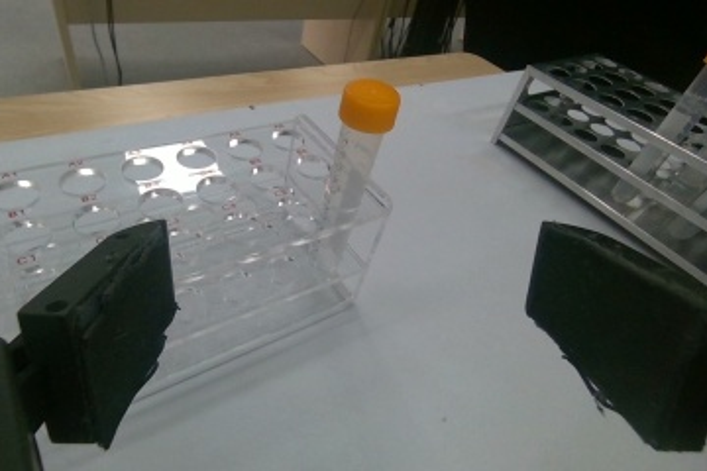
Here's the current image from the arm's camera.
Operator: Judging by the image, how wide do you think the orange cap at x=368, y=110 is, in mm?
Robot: Roughly 20 mm.
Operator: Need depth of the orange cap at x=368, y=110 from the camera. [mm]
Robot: Roughly 148 mm.
